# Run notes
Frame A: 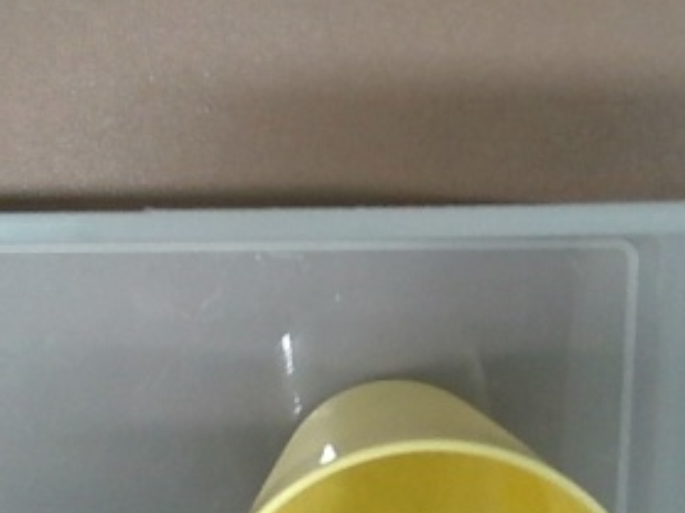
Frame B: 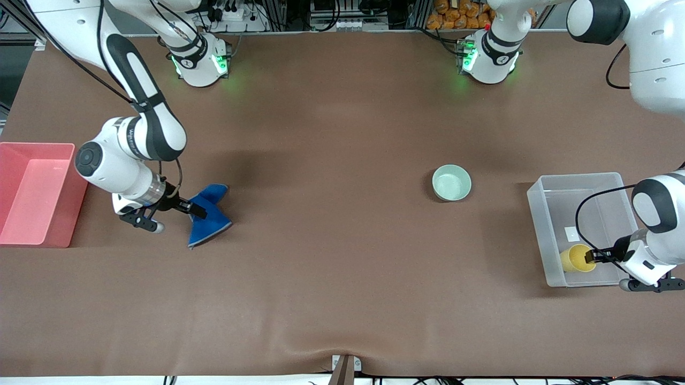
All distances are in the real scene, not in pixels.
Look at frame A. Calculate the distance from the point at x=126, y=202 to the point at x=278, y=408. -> 2.5 in
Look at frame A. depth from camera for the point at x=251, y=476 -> 9.5 in
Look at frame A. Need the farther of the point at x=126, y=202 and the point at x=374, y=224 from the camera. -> The point at x=126, y=202
